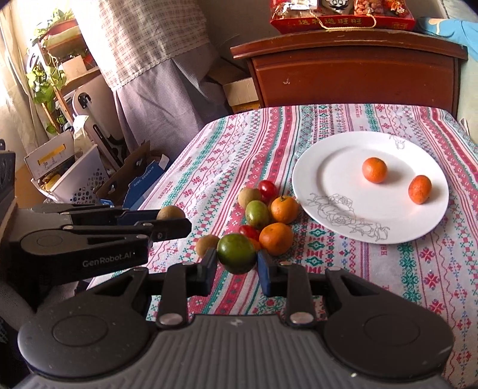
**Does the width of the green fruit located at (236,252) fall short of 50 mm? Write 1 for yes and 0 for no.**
1

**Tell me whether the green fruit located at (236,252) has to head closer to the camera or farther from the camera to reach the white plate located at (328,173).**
Farther

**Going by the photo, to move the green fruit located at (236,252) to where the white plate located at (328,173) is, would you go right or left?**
Right

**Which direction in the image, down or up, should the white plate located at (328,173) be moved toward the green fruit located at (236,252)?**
Down

